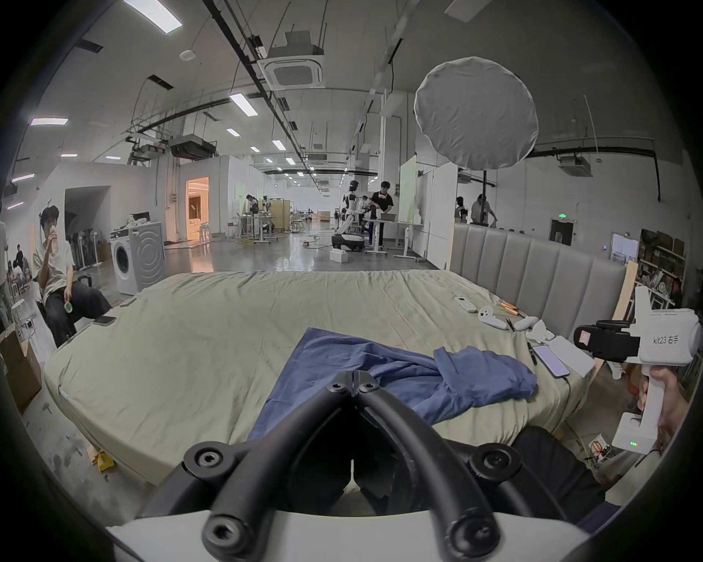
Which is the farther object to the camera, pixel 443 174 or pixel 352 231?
pixel 352 231

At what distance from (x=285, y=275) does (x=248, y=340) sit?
2.071 feet

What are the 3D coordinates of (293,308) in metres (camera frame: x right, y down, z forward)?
(-0.223, 0.101, 0.765)

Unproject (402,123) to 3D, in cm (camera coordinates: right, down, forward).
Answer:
(156.1, -495.4, 515.1)

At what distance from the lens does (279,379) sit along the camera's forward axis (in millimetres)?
412

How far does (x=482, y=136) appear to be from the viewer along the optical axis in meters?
0.970

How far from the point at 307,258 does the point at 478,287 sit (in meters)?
3.325

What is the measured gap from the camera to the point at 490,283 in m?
0.980

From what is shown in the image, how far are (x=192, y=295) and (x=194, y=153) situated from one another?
726.0cm

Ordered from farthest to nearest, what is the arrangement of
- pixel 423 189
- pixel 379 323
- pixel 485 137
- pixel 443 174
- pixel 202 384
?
1. pixel 423 189
2. pixel 443 174
3. pixel 485 137
4. pixel 379 323
5. pixel 202 384

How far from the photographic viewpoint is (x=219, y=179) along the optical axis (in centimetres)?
560.0

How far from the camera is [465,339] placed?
60.0 centimetres

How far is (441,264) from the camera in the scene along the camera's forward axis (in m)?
3.157

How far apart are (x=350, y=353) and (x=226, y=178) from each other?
7.575 meters

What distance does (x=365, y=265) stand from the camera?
3.476 meters

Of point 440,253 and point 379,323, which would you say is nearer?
point 379,323

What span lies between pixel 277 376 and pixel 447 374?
1.270ft

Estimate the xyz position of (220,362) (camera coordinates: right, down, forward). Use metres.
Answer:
(-0.337, 0.205, 0.440)

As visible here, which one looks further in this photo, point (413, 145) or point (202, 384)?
point (413, 145)

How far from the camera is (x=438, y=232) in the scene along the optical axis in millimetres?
3229

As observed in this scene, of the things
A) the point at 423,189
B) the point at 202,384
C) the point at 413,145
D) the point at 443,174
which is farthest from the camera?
the point at 413,145

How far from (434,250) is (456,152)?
237.9 cm

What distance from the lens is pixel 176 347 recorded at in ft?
1.489
